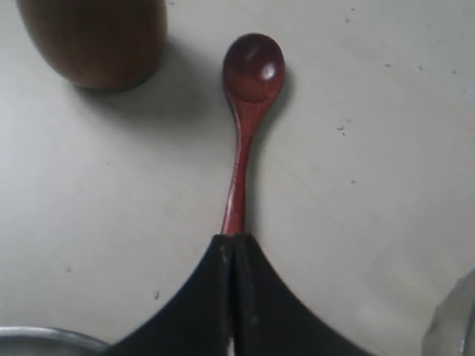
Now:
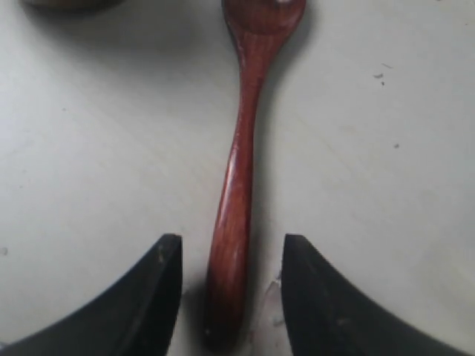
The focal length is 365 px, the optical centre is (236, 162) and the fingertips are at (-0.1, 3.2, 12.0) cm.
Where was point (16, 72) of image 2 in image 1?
[72, 136]
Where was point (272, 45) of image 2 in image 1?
[259, 111]
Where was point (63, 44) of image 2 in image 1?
[106, 114]
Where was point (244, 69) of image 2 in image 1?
[239, 130]
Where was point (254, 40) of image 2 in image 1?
[245, 107]
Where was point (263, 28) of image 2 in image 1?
[252, 98]
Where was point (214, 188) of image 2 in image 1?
[218, 219]
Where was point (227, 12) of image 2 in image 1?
[226, 87]
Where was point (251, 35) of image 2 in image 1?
[244, 104]
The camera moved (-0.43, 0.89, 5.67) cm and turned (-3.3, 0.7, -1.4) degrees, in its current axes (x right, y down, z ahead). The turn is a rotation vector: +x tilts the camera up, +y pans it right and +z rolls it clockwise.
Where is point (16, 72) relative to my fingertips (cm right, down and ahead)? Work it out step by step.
In image 1: (72, 136)
Lens distortion: small
With the camera's turn undone = (72, 136) rotated by (3.3, -0.7, 1.4) degrees = (67, 110)
Shift in x = 67 − 16 = 51 px
Pixels from centre = 67 − 236 = -169 px
Depth = (focal length × move right − pixels from centre × move ahead) / shift = (365 × (-0.43) − (-169) × 5.67) / 51 = (-156.95 − (-958.23)) / 51 = 801.28 / 51 = 15.7 cm
Right of the camera ≈ -9.3 cm
Down from the camera ≈ -3.8 cm
Offset = (right, down, depth) − fingertips = (-9.3, -3.8, 15.7) − (-0.1, 3.2, 12.0) = (-9.2, -7.0, 3.7) cm
Would the fingertips close on that exact spot? no
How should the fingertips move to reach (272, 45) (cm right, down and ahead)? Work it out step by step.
In image 1: (259, 111)
Lens distortion: small
With the camera's turn undone = (259, 111) rotated by (3.3, -0.7, 1.4) degrees = (256, 90)
Shift in y = 90 − 45 = 45 px
Pixels from centre = 90 − 162 = -72 px
Depth = (focal length × move down − pixels from centre × move ahead) / shift = (365 × 0.89 − (-72) × 5.67) / 45 = (324.85 − (-408.24)) / 45 = 733.09 / 45 = 16.3 cm
Right of the camera = (x − centre x) × depth / focal length = (272 − 236) × 16.3 / 365 = 1.6 cm
Down from the camera = (y − centre y) × depth / focal length = (45 − 162) × 16.3 / 365 = -5.2 cm
Offset = (right, down, depth) − fingertips = (1.6, -5.2, 16.3) − (-0.1, 3.2, 12.0) = (1.7, -8.4, 4.3) cm
Would the fingertips close on that exact spot? no
